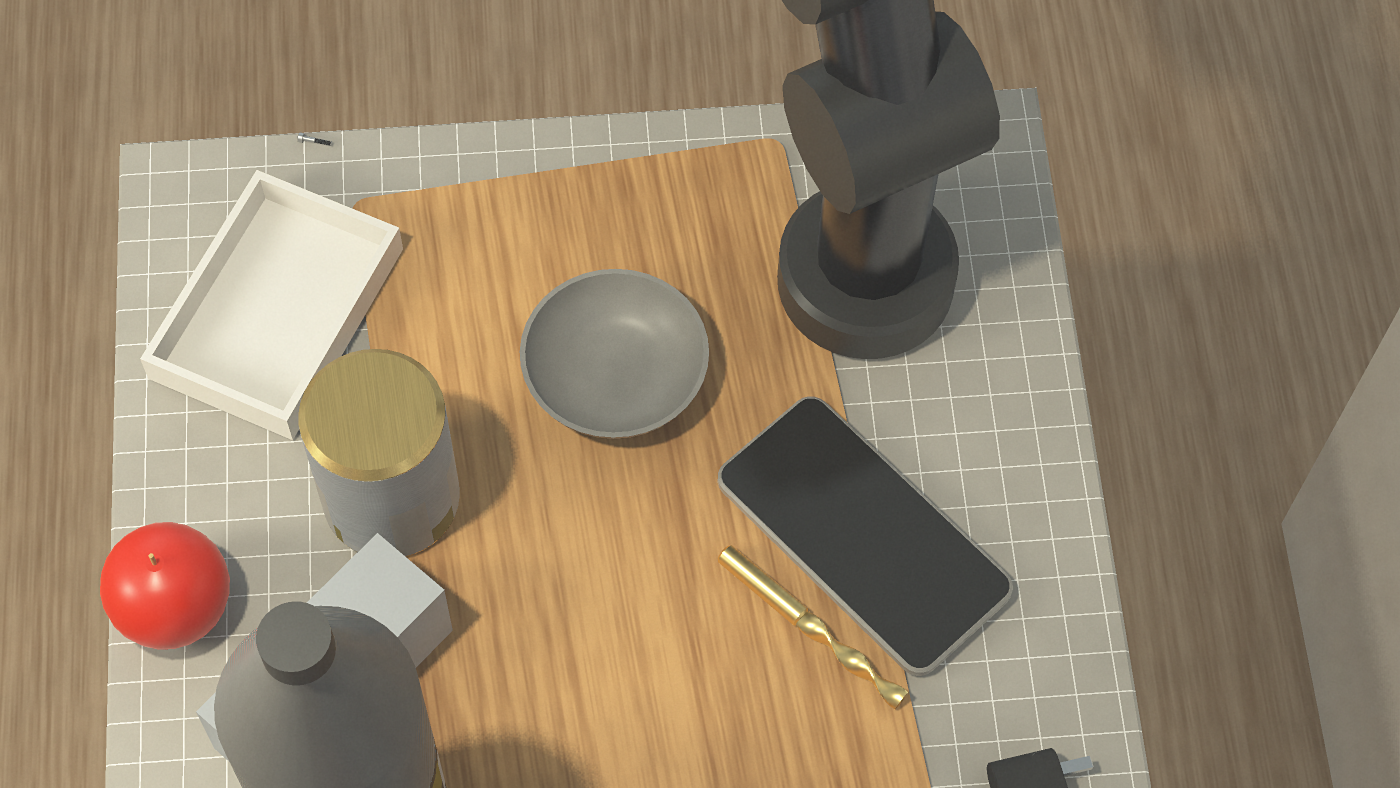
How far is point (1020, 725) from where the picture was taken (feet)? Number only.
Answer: 4.4
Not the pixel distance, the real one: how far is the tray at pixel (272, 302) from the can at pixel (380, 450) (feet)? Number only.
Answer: 0.6
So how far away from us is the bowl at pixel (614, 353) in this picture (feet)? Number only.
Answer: 4.7
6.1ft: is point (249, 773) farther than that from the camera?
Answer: no
